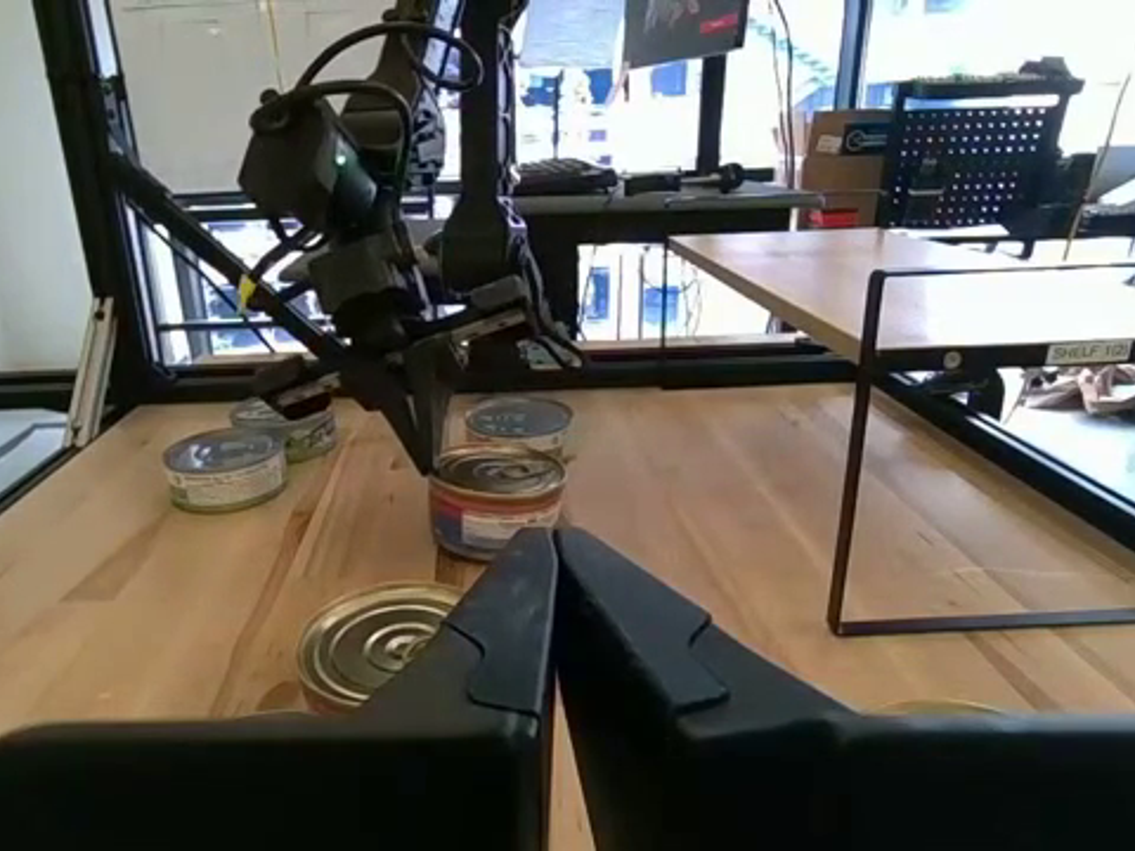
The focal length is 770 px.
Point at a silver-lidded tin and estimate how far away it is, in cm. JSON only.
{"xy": [223, 464], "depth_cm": 53.5}
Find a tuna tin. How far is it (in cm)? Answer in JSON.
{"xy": [497, 483], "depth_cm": 44.9}
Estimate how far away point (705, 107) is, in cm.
143.9
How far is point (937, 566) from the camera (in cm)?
43.5
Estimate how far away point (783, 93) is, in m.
2.690
